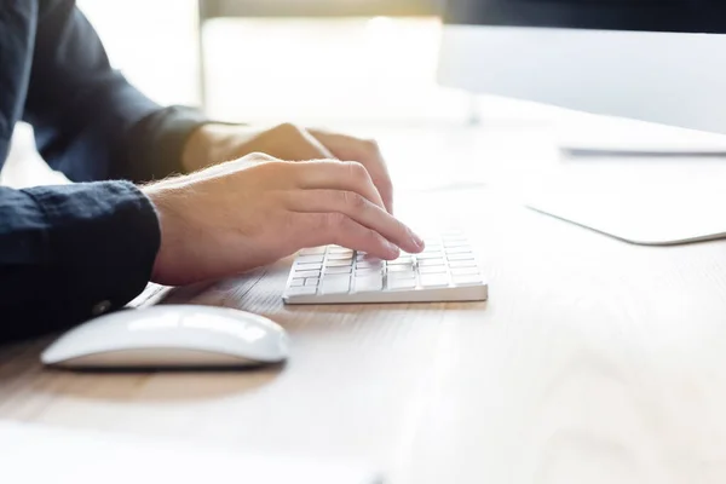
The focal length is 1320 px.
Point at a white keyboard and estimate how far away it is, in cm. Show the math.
Location: (390, 276)
Opposite edges: (288, 281), (479, 271)
Span in the image = √((479 - 288)² + (281 - 271)²) = 191 px
Actual span ≈ 11.2 cm
Distance from the camera = focal length × actual span / span in the image = 1320 × 11.2 / 191 = 77.4 cm
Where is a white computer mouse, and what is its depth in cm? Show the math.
Location: (170, 339)
Opposite edges: (44, 351), (286, 334)
Span in the image = √((286 - 44)² + (351 - 334)²) = 243 px
Actual span ≈ 11.9 cm
Distance from the camera = focal length × actual span / span in the image = 1320 × 11.9 / 243 = 64.6 cm
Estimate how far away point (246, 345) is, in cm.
64.1
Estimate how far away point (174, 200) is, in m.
0.760
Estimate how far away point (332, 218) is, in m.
0.779
